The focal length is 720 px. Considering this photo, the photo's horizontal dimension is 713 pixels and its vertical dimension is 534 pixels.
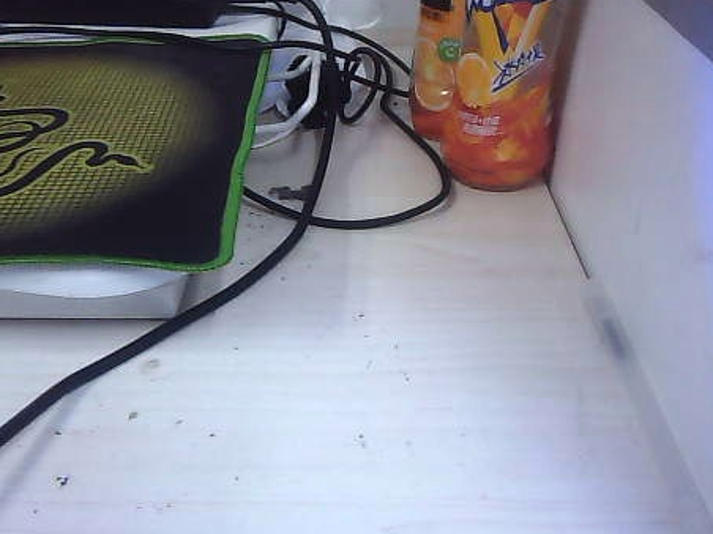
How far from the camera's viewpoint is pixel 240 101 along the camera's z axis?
385 mm

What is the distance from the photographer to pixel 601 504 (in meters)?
0.262

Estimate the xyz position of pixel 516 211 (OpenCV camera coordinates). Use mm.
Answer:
(94, -32, 427)

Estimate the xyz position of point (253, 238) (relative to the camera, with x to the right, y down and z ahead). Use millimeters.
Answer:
(-58, -16, 401)

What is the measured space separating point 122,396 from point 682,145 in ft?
0.808

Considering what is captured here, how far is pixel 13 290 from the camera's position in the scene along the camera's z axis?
30.1 cm

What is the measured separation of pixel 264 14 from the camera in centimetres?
50.8

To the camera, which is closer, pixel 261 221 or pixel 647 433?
pixel 647 433

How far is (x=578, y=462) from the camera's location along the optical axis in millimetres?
277

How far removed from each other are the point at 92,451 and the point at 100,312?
0.071m

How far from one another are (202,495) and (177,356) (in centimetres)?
7.8

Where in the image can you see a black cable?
(138, 345)

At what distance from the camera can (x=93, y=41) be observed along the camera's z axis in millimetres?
462

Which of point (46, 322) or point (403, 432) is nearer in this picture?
point (403, 432)

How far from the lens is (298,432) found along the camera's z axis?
0.286 m

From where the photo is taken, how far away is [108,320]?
34.1 cm

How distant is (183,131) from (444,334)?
0.162 meters

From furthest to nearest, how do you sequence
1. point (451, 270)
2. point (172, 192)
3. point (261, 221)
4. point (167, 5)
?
point (167, 5) > point (261, 221) > point (451, 270) > point (172, 192)
